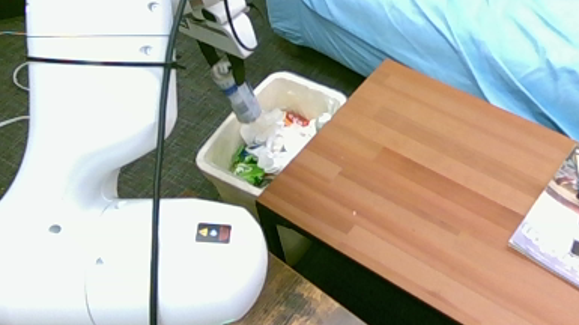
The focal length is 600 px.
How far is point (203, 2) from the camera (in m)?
0.940
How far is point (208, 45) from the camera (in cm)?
116.1
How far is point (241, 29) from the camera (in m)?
1.052
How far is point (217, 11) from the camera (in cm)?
102.5
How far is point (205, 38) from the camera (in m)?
1.126
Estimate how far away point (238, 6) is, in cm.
104.1
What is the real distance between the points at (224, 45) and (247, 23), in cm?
7.0
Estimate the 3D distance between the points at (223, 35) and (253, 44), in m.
0.055
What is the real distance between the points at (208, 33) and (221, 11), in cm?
9.8
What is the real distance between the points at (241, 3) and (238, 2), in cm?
0.6
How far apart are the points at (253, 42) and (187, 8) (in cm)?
16.8
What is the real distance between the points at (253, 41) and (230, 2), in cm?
8.1
